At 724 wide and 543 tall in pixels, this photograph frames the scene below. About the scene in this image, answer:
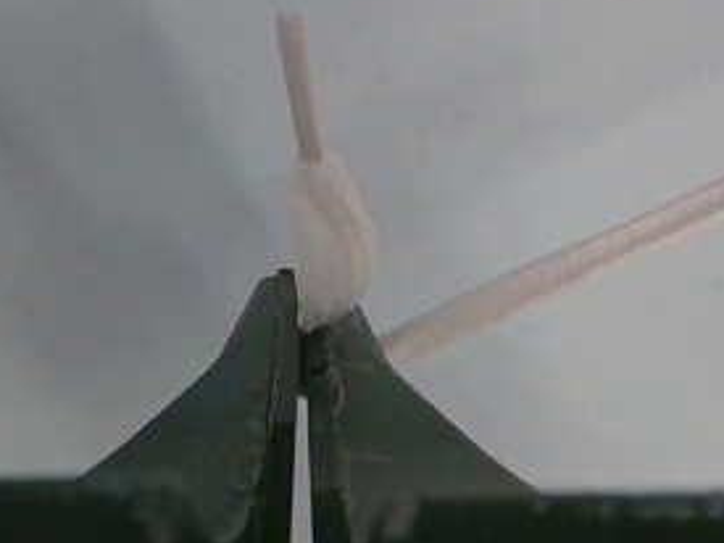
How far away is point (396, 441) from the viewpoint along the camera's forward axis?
0.290 ft

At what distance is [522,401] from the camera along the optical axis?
19.9 centimetres

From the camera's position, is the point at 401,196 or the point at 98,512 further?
the point at 401,196

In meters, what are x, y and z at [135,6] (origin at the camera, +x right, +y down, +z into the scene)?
(-0.040, -0.046, 0.175)

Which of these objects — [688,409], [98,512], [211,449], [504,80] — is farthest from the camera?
[688,409]

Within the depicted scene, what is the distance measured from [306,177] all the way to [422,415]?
92 millimetres

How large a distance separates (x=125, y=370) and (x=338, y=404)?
117 millimetres

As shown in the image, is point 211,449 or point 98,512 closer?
point 98,512

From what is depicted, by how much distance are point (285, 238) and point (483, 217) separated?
36 mm

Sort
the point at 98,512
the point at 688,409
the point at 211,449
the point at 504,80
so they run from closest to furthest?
the point at 98,512 → the point at 211,449 → the point at 504,80 → the point at 688,409

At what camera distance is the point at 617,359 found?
0.193 metres

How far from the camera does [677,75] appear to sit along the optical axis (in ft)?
0.560

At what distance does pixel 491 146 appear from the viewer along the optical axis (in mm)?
179

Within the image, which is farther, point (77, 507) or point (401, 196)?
point (401, 196)

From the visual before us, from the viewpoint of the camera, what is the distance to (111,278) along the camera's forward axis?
0.197 m

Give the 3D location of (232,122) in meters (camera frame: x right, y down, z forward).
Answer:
(-0.023, -0.027, 0.182)

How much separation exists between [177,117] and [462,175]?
0.052 meters

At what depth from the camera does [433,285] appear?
0.191 m

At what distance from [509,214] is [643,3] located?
4.3 cm

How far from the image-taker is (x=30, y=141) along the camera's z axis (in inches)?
7.37

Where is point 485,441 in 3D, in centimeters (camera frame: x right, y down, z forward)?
(2.4, 3.2, 20.3)

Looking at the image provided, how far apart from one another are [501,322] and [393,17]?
0.196ft

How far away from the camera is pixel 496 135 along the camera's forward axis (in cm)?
17.8
